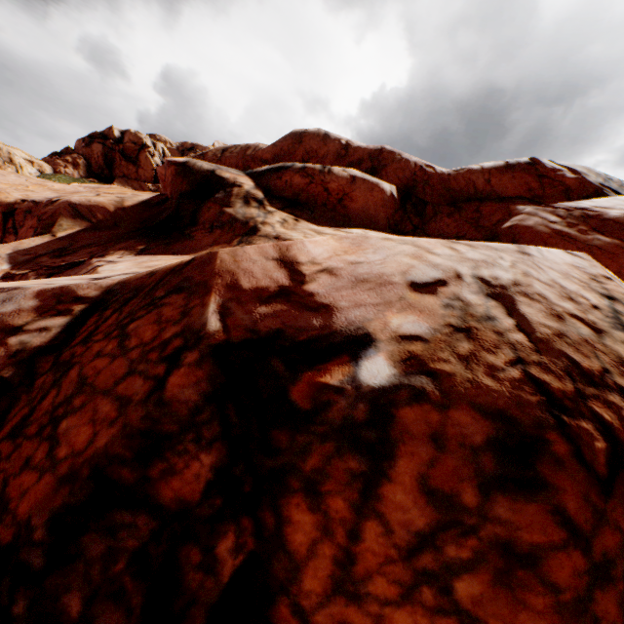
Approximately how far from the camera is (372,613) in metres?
2.75

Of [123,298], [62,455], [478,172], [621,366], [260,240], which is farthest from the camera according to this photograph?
[478,172]

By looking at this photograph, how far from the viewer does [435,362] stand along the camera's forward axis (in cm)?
305

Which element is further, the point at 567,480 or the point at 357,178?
the point at 357,178

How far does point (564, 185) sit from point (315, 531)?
60.2ft

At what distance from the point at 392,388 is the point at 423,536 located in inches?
49.4

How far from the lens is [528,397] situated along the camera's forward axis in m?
2.74

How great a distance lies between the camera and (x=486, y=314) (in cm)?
370

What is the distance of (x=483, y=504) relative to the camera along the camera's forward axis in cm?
252

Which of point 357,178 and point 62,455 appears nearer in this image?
point 62,455

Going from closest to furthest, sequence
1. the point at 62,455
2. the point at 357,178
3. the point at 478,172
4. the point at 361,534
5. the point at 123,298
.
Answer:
the point at 361,534, the point at 62,455, the point at 123,298, the point at 357,178, the point at 478,172

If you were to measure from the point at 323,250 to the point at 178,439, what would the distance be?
324 centimetres

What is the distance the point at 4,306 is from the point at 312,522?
5.99 meters

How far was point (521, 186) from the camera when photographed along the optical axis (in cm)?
1512

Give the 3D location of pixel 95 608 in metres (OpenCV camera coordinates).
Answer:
(-1.90, 2.60, 2.73)

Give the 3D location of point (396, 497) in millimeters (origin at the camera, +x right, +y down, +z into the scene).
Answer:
(740, 1630, 2738)

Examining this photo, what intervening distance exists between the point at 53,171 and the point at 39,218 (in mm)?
57210

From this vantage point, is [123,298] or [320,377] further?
[123,298]

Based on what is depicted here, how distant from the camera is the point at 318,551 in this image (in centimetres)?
294

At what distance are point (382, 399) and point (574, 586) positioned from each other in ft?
6.19

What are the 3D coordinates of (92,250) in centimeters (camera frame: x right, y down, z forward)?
(-860, -242, 1220)

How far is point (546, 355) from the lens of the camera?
3.17m

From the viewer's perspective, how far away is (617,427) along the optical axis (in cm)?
268
